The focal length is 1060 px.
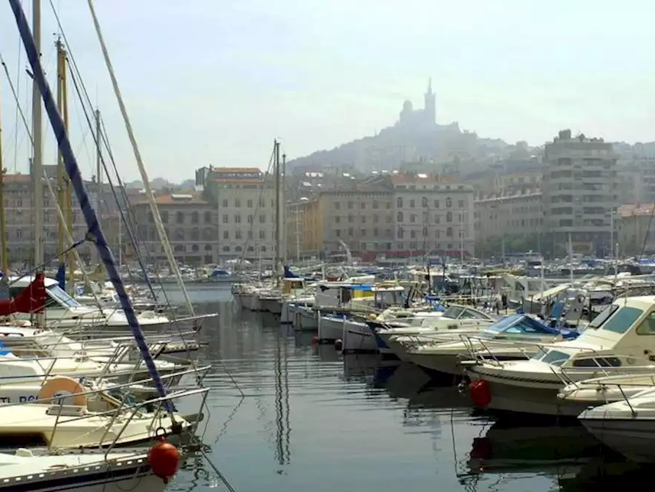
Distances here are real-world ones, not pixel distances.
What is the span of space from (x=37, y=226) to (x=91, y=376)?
12.5m

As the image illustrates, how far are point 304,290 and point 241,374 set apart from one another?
30.9 m

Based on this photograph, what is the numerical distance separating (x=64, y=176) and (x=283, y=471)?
852 inches

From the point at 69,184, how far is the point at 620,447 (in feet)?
87.9

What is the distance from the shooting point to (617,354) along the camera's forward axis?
21.6m

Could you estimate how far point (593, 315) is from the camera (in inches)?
1544

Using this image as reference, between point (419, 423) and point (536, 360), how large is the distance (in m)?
2.95

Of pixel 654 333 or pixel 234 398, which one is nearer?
pixel 654 333

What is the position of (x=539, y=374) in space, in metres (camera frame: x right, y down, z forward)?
(4.39, 2.67, 22.03)

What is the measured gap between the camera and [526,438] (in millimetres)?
20885

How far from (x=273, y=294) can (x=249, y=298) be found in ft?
12.5

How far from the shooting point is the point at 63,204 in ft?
130

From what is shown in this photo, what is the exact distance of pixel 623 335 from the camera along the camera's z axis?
2181cm

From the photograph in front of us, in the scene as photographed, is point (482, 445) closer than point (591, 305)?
Yes

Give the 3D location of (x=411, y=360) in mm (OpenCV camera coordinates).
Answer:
(2537, 3485, 32237)

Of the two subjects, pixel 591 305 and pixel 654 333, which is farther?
pixel 591 305

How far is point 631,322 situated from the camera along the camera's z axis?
21989mm

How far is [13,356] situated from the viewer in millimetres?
21484

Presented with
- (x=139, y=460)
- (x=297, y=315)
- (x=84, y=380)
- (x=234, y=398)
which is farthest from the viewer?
(x=297, y=315)

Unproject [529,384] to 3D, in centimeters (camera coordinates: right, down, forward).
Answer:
(421, 288, 2214)

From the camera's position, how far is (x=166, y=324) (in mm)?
38558

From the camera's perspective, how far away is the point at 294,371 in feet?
109

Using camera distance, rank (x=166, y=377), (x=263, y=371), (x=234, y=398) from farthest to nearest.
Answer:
(x=263, y=371) > (x=234, y=398) > (x=166, y=377)
